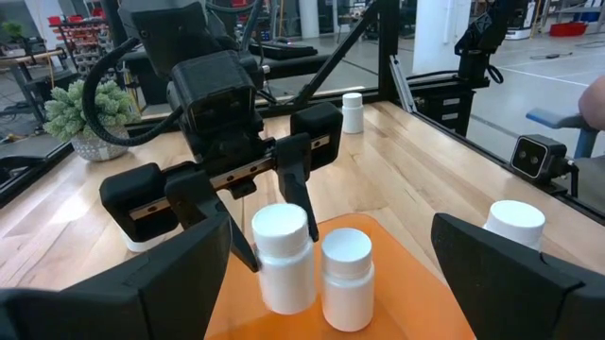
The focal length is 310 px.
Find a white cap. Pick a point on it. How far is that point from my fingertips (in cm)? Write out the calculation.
Where the fingertips would meet: pixel (333, 226), depth ≈ 11.0 cm
White cap: pixel (347, 244), depth ≈ 22.0 cm
Ahead = object depth − fingertip depth = 22.0 − 11.0 = 11.0 cm
Right of the fingertips ≈ 2.0 cm
Down from the fingertips ≈ 3.2 cm
Distance = √(ahead² + right² + down²) = √(11.0² + 2.0² + 3.2²) = 11.6 cm
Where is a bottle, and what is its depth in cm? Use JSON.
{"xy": [280, 229], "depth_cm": 18.9}
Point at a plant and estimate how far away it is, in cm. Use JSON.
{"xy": [66, 124], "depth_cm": 51.6}
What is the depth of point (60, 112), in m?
0.523
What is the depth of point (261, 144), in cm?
24.1
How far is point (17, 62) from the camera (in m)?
3.331
